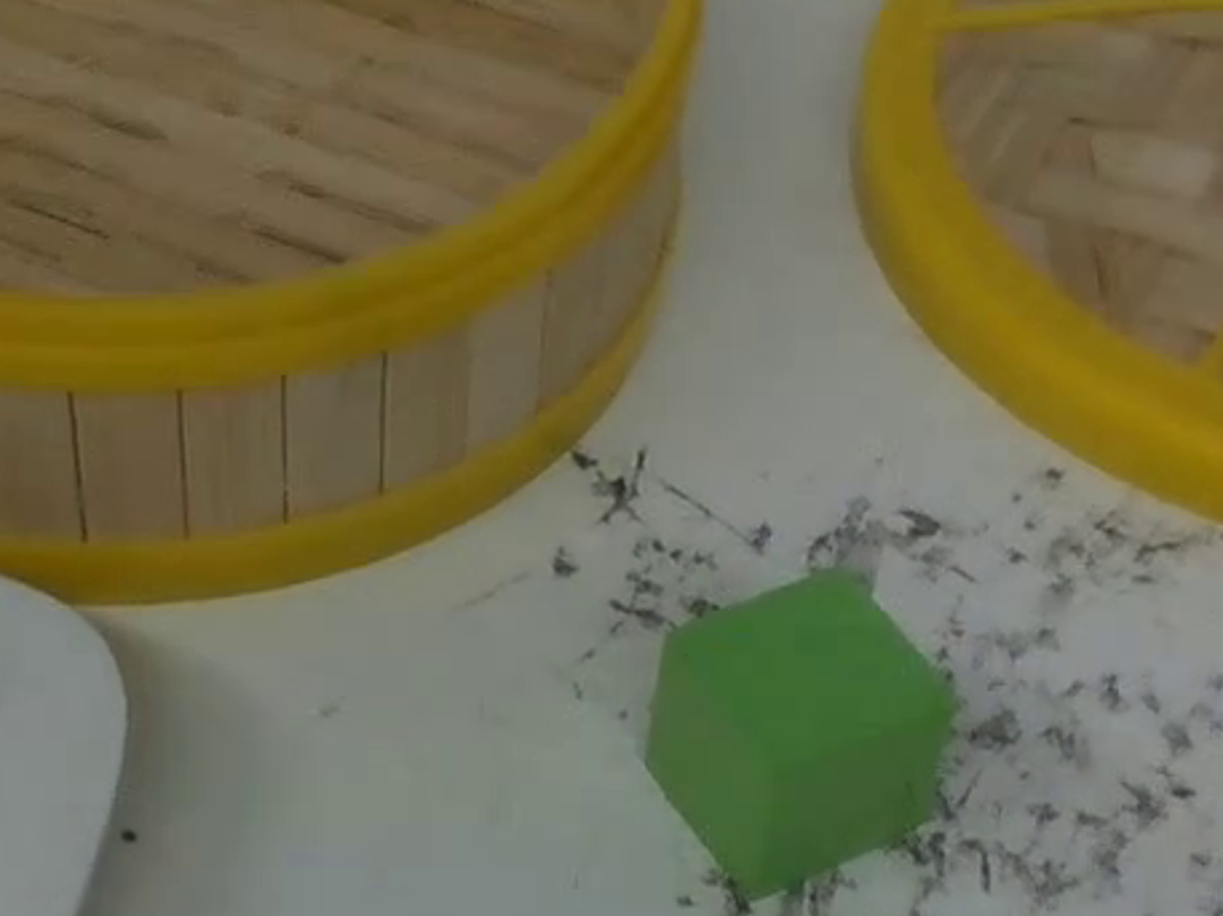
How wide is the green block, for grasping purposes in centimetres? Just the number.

4.9

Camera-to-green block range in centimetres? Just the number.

38.2

